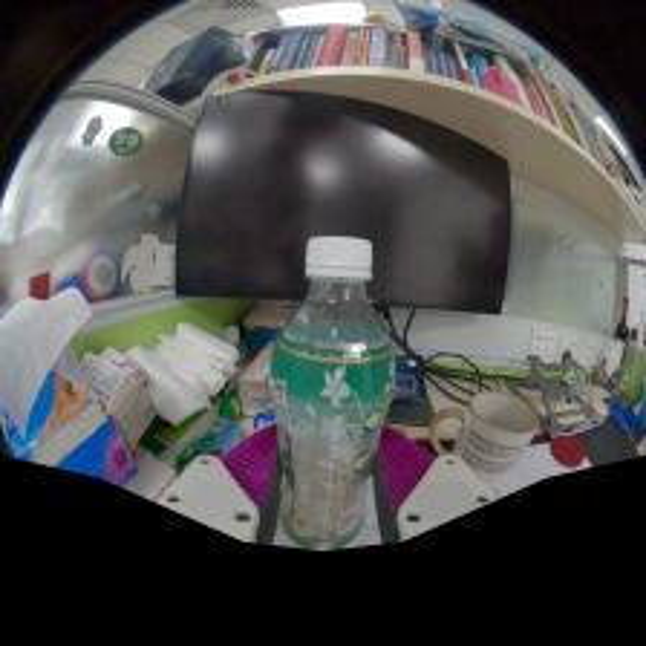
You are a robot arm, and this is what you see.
Of the two, the dark monitor at (341, 197) and the spot at (174, 448), which one is farther back?
dark monitor at (341, 197)

how far is it the dark monitor at (341, 197) to the spot at (330, 428)
Report lengths in cm. Number only.
30.5

Seen from the camera, which is farther off, the spot at (278, 286) or the spot at (330, 428)?
spot at (278, 286)

Distance of the spot at (503, 387) from the lens? Report lengths in cm. Number only.
42.6

Relative to the camera, is the spot at (295, 347) farther off than the spot at (402, 232)? Yes or no?
No

How far from the camera would you say the spot at (197, 480) is? Report lengths in cm. Number only.
7.5

